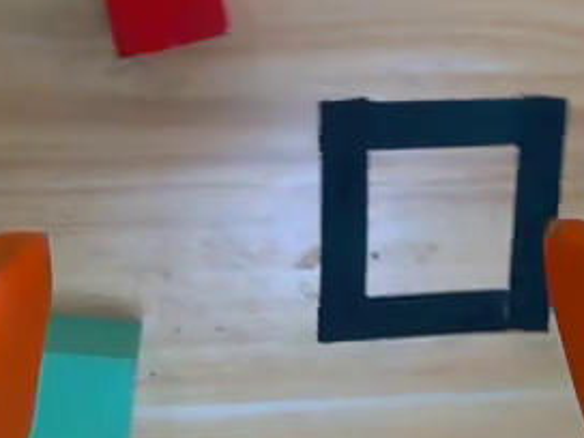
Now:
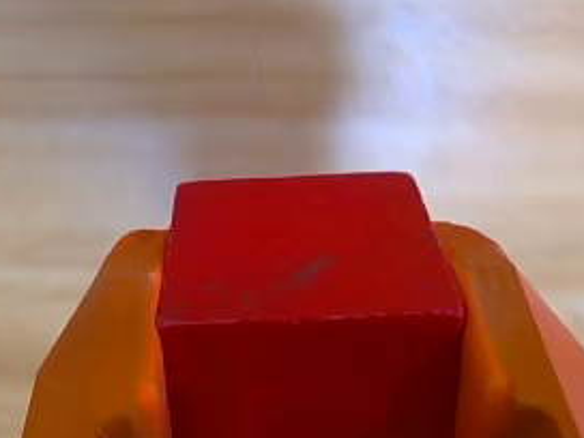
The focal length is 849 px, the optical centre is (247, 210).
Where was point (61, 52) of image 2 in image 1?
out of view
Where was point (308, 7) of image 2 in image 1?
out of view
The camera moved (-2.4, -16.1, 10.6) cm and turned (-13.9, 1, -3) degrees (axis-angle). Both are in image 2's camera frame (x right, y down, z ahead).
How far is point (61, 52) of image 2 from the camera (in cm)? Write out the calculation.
In image 1: out of view, so can't triangulate
Estimated depth ≈ 17.2 cm
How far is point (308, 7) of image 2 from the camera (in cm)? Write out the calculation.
In image 1: out of view, so can't triangulate
Estimated depth ≈ 17.1 cm
